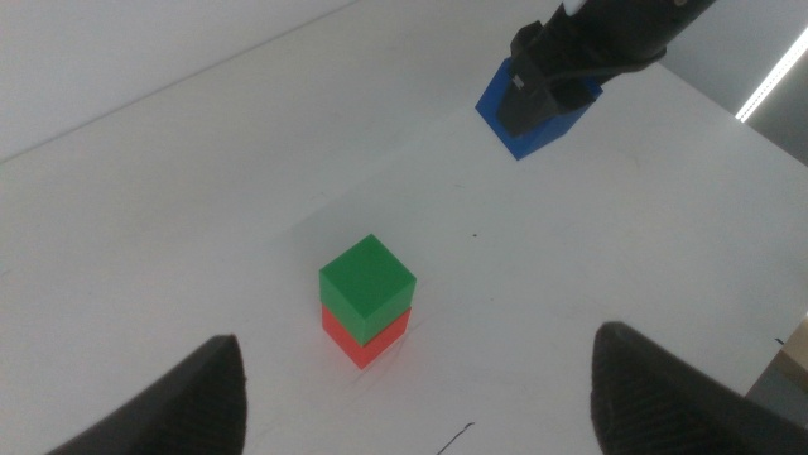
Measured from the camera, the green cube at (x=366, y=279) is 40.0 centimeters away.
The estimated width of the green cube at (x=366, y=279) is 6.3 centimeters.
